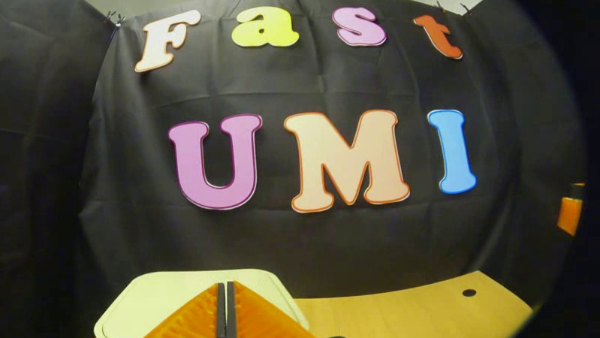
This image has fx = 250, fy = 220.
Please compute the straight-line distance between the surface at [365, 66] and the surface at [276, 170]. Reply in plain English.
About 18.5 inches.
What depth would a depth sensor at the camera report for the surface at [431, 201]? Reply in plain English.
Roughly 25.6 inches from the viewpoint.
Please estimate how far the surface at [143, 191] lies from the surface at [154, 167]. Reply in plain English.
About 4.1 inches apart.
